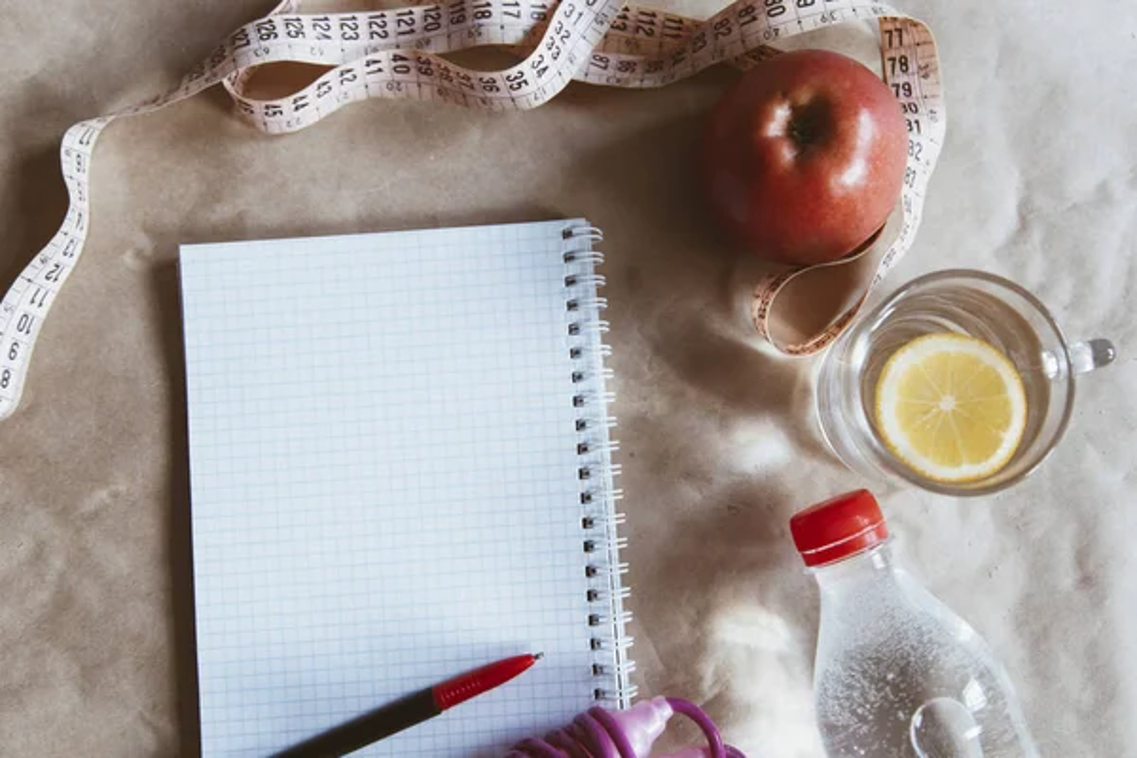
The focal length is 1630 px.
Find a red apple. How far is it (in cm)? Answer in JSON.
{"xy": [806, 156], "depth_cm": 55.3}
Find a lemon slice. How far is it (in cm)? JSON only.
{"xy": [950, 408], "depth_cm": 55.8}
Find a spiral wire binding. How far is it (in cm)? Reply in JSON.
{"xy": [595, 465], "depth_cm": 58.5}
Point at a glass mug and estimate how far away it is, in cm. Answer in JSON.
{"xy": [973, 319], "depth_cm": 58.1}
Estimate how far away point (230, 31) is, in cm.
59.6
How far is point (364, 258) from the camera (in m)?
0.59
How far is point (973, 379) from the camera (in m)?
0.56
